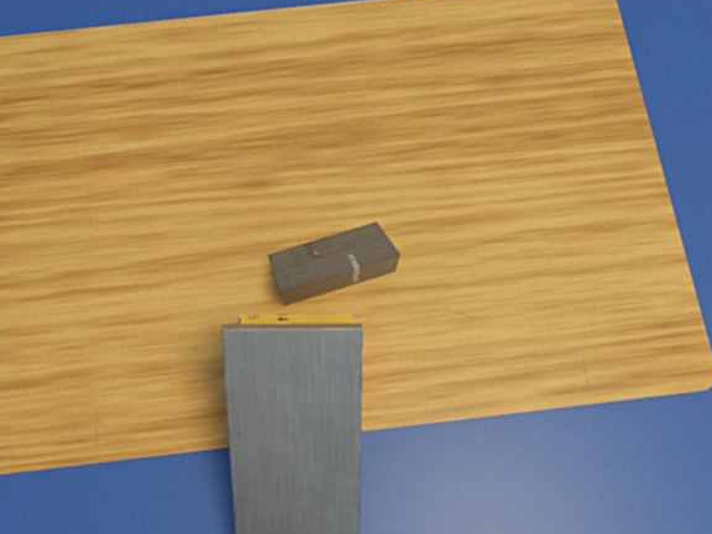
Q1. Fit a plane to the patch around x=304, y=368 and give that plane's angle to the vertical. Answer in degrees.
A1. Roughly 52°

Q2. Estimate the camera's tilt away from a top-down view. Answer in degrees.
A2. Roughly 18°

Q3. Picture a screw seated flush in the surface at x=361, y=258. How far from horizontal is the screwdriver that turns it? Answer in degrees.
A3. Roughly 47°

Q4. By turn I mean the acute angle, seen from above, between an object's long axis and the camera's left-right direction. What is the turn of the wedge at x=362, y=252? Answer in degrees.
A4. Roughly 19°

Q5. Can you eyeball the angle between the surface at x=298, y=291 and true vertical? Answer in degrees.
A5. Roughly 2°

